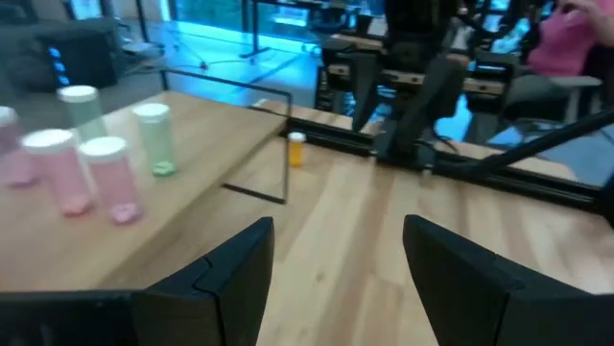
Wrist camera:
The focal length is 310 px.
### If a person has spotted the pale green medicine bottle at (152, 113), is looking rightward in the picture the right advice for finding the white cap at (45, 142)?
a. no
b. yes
a.

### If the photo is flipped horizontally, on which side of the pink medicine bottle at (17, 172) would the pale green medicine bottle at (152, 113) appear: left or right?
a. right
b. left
b.

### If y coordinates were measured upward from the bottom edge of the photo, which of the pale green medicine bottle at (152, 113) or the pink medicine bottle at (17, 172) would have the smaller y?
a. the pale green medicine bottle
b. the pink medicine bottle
b.

